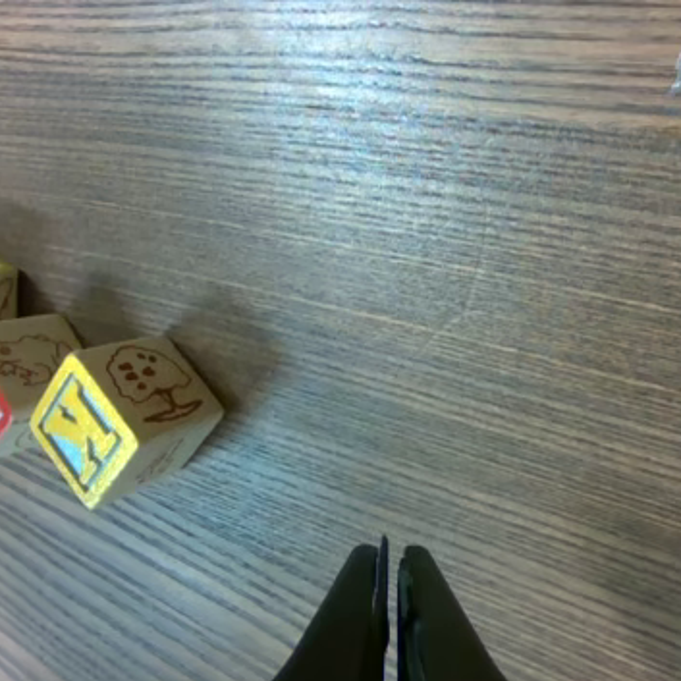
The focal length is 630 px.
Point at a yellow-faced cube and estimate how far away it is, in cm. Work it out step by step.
Position in the image: (124, 421)
Edges: (55, 462), (188, 364)
Span in pixels = √((188 - 55)² + (462 - 364)²) = 165 px
Real span ≈ 4.1 cm
Distance = focal length × real span / span in pixels = 630 × 4.1 / 165 = 15.7 cm
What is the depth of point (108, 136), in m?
0.172
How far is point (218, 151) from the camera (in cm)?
15.6
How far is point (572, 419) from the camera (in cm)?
12.8
